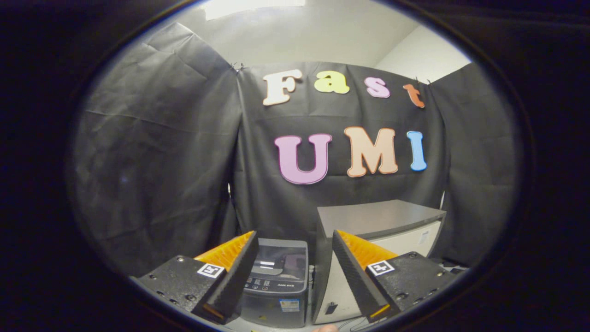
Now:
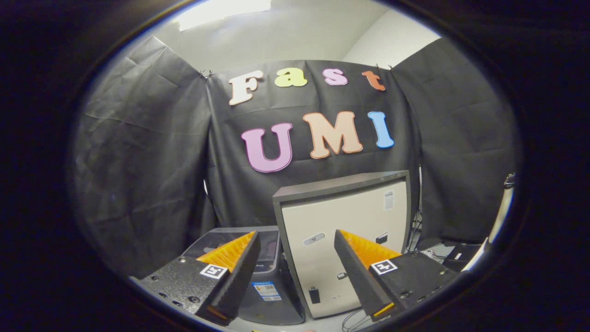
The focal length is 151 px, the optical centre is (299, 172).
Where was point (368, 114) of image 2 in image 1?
[408, 133]
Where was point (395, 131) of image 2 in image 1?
[429, 154]
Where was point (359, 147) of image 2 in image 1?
[395, 168]
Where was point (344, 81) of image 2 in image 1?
[386, 93]
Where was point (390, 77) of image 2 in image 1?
[429, 93]
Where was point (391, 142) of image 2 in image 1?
[424, 165]
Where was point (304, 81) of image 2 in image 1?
[346, 88]
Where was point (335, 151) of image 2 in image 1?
[372, 171]
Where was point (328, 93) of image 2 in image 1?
[370, 105]
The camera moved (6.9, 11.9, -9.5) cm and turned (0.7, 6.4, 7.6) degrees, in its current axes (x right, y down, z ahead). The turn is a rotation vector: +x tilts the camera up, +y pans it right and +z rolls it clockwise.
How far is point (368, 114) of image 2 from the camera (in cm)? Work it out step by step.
Same point in image 1: (408, 133)
Lens distortion: too large to triangulate
Depth by eye ≈ 90.3 cm
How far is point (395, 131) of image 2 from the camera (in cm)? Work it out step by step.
Same point in image 1: (429, 154)
Lens distortion: too large to triangulate
Depth by eye ≈ 90.5 cm
